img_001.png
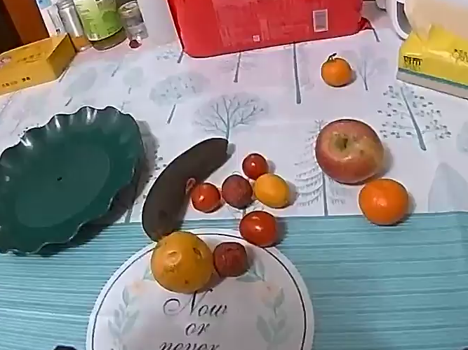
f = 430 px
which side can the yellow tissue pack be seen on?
Left

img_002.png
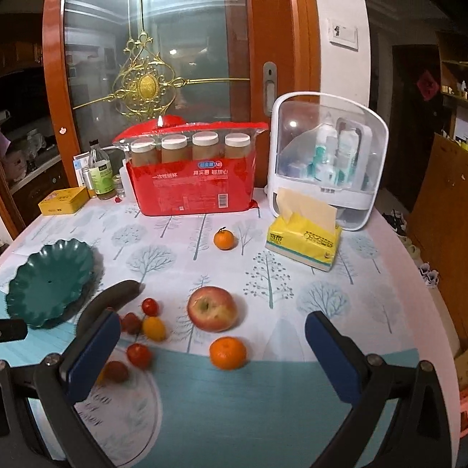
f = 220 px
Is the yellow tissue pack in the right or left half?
Right

